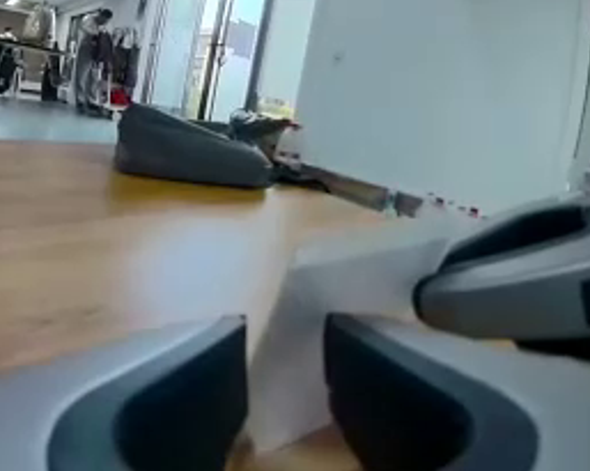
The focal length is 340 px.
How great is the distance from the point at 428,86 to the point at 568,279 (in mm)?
2751

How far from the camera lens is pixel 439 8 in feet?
7.237

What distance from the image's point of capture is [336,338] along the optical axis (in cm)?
10.4

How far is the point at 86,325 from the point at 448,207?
2.562 meters

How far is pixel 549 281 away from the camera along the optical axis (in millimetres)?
112

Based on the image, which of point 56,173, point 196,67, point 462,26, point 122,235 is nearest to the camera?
point 122,235

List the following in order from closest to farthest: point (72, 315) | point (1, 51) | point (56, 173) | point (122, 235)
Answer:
1. point (72, 315)
2. point (122, 235)
3. point (56, 173)
4. point (1, 51)

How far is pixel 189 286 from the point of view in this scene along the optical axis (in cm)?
32.5

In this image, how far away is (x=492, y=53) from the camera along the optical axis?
210.6 cm

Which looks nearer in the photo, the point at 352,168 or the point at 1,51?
the point at 1,51

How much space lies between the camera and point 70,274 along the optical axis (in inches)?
11.15

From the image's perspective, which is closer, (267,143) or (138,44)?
(267,143)

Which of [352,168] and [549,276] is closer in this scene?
[549,276]

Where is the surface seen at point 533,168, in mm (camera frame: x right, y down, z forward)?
(1678, -388, 2153)

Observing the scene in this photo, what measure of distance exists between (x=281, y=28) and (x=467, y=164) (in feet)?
8.118

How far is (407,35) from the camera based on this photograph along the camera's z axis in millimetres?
2404

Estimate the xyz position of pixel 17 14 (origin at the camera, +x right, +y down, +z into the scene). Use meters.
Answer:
(-4.964, -3.594, 4.199)

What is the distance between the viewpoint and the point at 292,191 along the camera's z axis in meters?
0.751

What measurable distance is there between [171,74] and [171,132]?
427.9 cm

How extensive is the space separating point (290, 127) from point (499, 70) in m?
1.849

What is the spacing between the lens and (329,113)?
2.945 metres

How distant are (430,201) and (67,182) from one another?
98.47 inches

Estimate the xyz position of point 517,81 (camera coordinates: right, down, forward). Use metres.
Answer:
(1.609, -1.007, 2.063)
